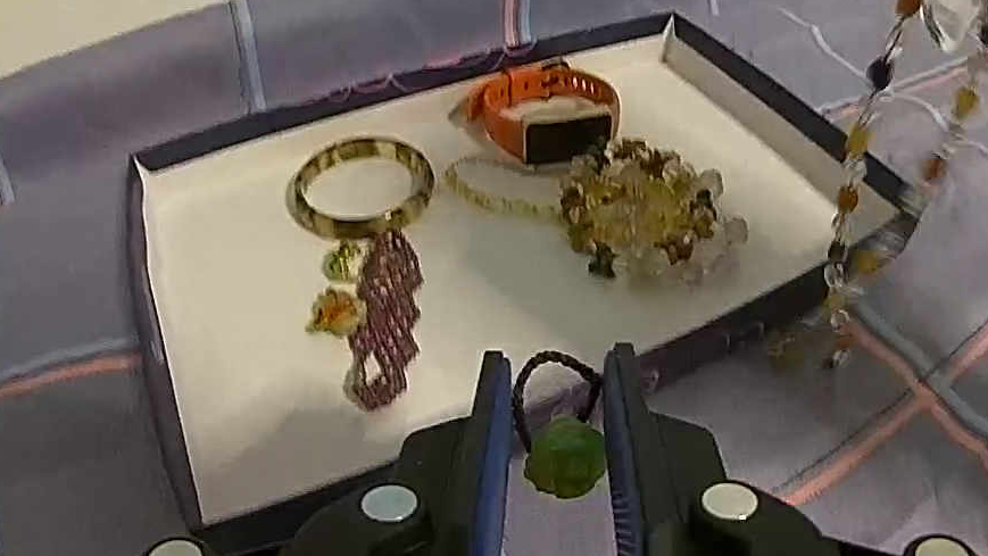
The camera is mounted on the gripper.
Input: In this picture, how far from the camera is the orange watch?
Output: About 12.2 inches from the camera.
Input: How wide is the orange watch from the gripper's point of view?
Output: Somewhere near 2.8 inches.
